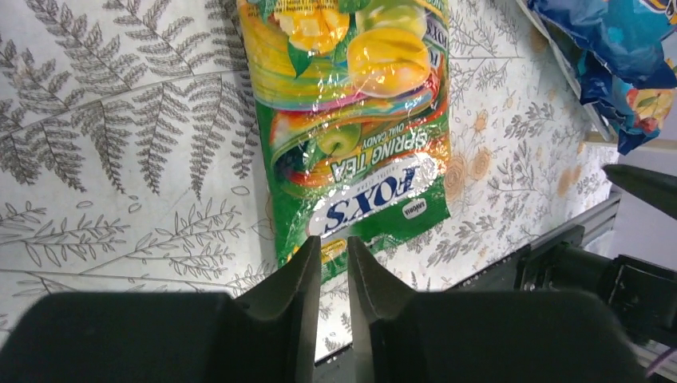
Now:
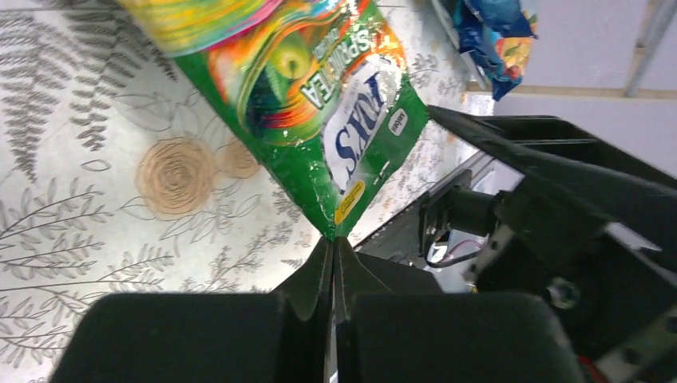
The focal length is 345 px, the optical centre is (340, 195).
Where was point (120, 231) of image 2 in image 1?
[248, 246]
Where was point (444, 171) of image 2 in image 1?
[550, 224]
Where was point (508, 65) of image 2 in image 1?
[641, 116]
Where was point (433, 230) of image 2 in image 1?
[531, 287]
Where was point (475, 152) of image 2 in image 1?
[590, 206]
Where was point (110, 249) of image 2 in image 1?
[238, 260]
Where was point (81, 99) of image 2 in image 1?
[239, 137]
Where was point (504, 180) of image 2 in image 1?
[627, 243]
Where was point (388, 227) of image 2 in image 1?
[481, 277]
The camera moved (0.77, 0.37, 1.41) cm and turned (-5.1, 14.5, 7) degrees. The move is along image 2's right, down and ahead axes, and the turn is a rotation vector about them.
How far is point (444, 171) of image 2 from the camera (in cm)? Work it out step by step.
In image 1: (550, 224)
Lens distortion: small
With the camera's turn undone = (550, 224) rotated by (5.1, -14.5, -7) degrees = (444, 174)
Parallax in y = 174 - 171 = 3 px, too small to triangulate
Depth ≈ 49.2 cm
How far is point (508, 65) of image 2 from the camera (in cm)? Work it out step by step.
In image 1: (641, 116)
Lens distortion: small
With the camera's turn undone = (641, 116) rotated by (5.1, -14.5, -7) degrees = (507, 71)
Parallax in y = 71 - 65 = 6 px, too small to triangulate
Depth ≈ 41.9 cm
